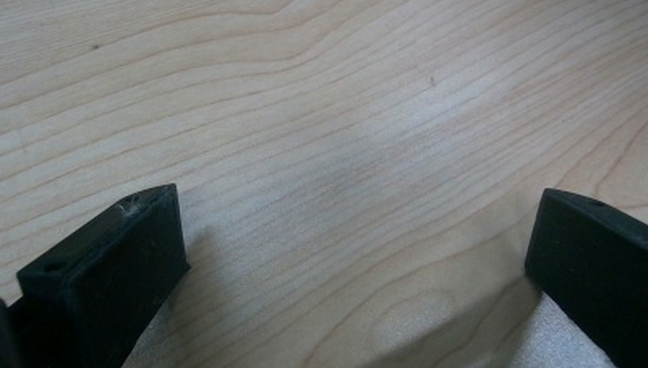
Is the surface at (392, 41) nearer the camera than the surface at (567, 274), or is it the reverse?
surface at (567, 274)
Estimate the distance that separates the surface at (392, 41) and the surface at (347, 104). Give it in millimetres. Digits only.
34
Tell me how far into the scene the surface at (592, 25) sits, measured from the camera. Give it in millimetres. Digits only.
135
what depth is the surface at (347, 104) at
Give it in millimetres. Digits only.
118
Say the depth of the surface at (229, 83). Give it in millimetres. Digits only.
122
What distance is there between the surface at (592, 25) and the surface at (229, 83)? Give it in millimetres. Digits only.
139
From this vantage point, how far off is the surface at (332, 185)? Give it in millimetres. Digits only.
105
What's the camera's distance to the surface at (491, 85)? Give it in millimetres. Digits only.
122
